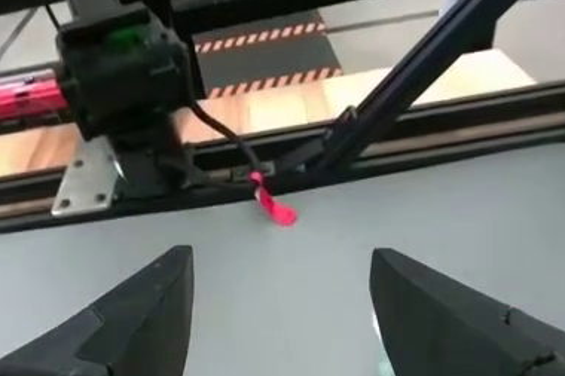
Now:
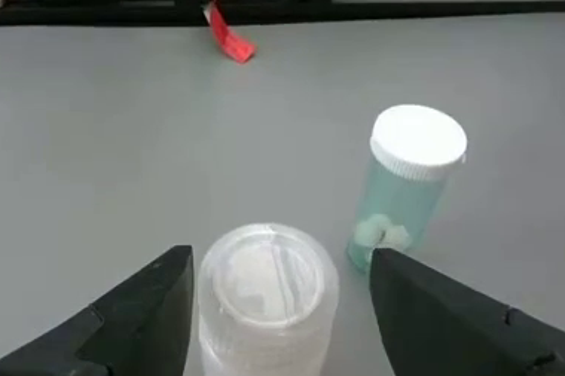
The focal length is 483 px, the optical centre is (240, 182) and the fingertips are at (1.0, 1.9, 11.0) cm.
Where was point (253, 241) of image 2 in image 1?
out of view
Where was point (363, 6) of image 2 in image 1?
[377, 167]
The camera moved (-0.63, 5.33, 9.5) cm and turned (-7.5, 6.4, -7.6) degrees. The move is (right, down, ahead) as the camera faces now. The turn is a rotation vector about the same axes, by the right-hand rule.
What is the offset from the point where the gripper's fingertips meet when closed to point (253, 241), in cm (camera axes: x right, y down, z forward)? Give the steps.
Match in image 1: out of view, so can't triangulate
Depth by eye ≈ 11.6 cm
Right of the camera = (x − centre x) × depth ÷ focal length = (253 − 240) × 11.6 ÷ 483 = 0.3 cm
Down from the camera = (y − centre y) × depth ÷ focal length = (241 − 182) × 11.6 ÷ 483 = 1.4 cm
Offset = (right, down, depth) − fingertips = (0.3, 1.4, 11.6) − (1.0, 1.9, 11.0) = (-0.7, -0.5, 0.6) cm
Between the fingers? maybe
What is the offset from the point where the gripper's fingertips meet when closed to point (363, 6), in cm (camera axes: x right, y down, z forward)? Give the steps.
Match in image 1: (377, 167)
Lens distortion: small
With the camera's turn undone = (377, 167) rotated by (7.5, -6.4, 7.6) degrees = (326, 119)
Disparity in y = 119 − 6 = 113 px
Pixels from centre = 119 − 182 = -63 px
Depth = (focal length × move down − pixels from centre × move ahead) ÷ disparity = (483 × 5.33 − (-63) × 9.5) ÷ 113 = (2574.39 − (-598.5)) ÷ 113 = 3172.89 ÷ 113 = 28.1 cm
Right of the camera = (x − centre x) × depth ÷ focal length = (363 − 240) × 28.1 ÷ 483 = 7.2 cm
Down from the camera = (y − centre y) × depth ÷ focal length = (6 − 182) × 28.1 ÷ 483 = -10.2 cm
Offset = (right, down, depth) − fingertips = (7.2, -10.2, 28.1) − (1.0, 1.9, 11.0) = (6.2, -12.1, 17.1) cm
Between the fingers? no
